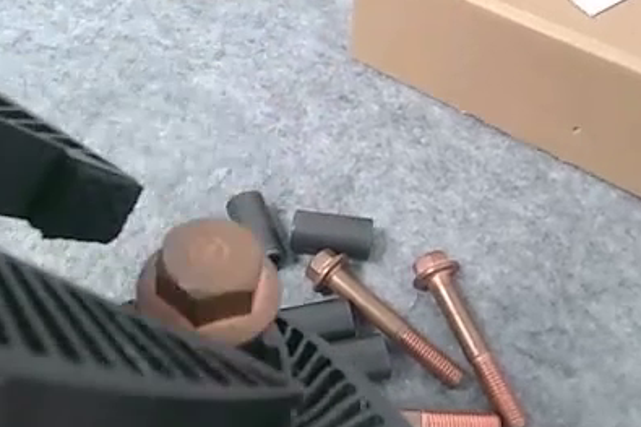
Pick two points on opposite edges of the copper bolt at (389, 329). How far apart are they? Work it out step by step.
Physical size ≈ 7.1 cm
Endpoints: (313, 257), (446, 383)
Apparent size = √((446 − 313)² + (383 − 257)²) = 183 px
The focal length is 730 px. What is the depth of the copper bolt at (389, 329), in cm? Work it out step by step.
Distance = focal length × physical size / apparent size = 730 × 7.1 / 183 = 28.3 cm
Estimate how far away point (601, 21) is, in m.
0.380
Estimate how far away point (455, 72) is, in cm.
34.1
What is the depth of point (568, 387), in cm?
28.4
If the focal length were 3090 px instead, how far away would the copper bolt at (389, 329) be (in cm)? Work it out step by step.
Distance = focal length × physical size / apparent size = 3090 × 7.1 / 183 = 119.9 cm
